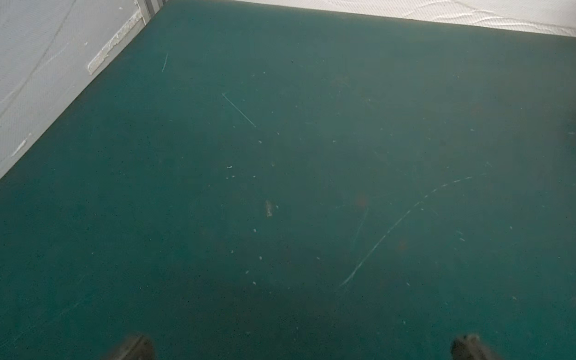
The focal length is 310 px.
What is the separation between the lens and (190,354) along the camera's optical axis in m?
0.16

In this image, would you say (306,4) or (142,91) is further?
(306,4)

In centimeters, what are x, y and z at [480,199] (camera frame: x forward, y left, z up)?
(20.5, -13.1, -1.3)

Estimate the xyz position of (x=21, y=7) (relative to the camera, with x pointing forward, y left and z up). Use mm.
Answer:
(283, 235, 143)

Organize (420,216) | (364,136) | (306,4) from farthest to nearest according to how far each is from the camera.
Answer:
1. (306,4)
2. (364,136)
3. (420,216)

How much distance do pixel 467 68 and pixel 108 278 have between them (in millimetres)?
337

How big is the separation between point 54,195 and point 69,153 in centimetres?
3.8

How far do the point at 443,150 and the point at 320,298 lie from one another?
146mm

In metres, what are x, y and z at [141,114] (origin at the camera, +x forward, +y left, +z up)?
(0.265, 0.122, 0.051)

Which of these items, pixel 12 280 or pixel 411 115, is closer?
pixel 12 280

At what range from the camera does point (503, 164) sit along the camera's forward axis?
223 mm

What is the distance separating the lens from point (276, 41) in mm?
333

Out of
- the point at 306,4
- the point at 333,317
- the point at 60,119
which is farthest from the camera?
the point at 306,4

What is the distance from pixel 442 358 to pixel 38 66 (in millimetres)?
395

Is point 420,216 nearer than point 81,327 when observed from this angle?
No

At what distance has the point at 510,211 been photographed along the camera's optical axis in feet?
0.65

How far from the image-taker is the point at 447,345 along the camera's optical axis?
154 mm

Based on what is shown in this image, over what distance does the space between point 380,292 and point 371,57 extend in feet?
0.75

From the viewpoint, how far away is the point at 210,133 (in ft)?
0.82

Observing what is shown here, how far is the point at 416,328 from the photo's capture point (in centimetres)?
15.9

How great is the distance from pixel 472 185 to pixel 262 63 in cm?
21.3

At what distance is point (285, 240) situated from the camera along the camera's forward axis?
191 millimetres

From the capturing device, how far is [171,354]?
0.16 meters
